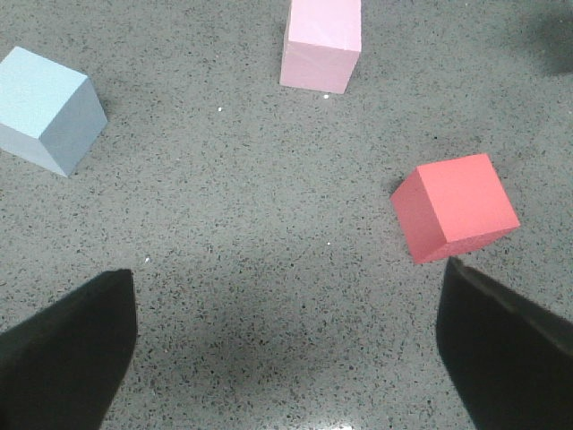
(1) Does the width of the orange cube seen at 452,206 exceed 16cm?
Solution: no
